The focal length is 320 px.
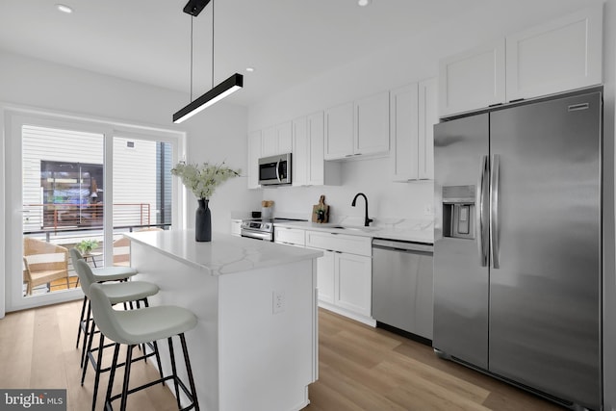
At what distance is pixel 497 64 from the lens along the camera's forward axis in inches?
89.6

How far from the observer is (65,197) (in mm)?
3850

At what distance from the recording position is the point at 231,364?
1609mm

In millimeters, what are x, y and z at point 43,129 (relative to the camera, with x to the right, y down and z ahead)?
(-3042, -876, 3730)

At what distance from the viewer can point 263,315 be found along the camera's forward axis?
1725 mm

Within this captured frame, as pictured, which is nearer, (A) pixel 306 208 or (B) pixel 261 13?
(B) pixel 261 13

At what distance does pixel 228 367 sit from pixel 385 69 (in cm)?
313

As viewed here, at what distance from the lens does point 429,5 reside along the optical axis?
266cm

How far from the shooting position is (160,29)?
2965 millimetres

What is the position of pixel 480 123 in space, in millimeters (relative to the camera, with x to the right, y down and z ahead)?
(1185, -561, 2223)

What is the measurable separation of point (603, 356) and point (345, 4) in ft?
9.81

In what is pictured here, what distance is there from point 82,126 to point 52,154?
0.46 meters

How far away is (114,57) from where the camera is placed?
352 centimetres

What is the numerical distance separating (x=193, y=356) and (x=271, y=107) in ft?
12.8

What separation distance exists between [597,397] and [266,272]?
1.95 m

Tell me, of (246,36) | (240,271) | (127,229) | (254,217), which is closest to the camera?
(240,271)

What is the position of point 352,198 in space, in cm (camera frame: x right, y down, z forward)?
(56, -8, 405)

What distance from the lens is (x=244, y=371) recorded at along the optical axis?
1658 millimetres

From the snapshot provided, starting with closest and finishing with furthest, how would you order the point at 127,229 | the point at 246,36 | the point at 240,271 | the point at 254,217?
the point at 240,271, the point at 246,36, the point at 127,229, the point at 254,217

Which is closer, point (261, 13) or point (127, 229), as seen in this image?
point (261, 13)

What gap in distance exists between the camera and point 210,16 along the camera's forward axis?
2.78 metres

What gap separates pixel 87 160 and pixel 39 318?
184cm
